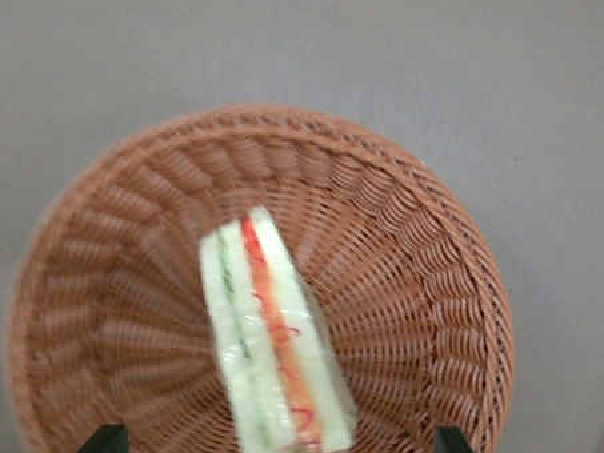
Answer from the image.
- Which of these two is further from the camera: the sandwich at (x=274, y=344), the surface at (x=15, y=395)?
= surface at (x=15, y=395)
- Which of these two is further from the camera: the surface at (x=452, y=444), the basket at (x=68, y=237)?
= basket at (x=68, y=237)
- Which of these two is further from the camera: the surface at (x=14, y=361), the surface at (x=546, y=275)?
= surface at (x=546, y=275)
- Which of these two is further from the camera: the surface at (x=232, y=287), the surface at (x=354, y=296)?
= surface at (x=354, y=296)
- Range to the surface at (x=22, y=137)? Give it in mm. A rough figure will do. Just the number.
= 344
